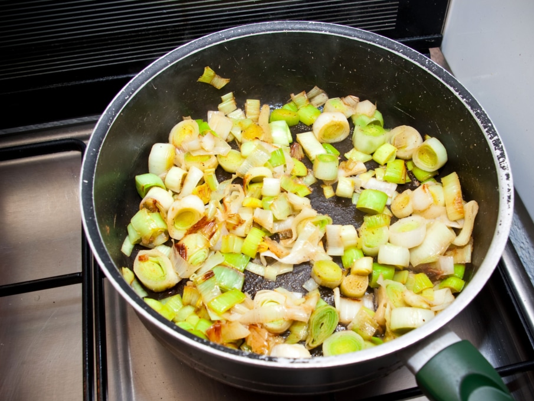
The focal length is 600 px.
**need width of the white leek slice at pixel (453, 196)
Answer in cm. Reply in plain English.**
Close to 1.0 cm.

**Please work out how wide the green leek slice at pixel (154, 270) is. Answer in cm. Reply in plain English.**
I'd say 2.7 cm.

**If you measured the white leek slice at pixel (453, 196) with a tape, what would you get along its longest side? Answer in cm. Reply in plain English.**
2.8 cm.

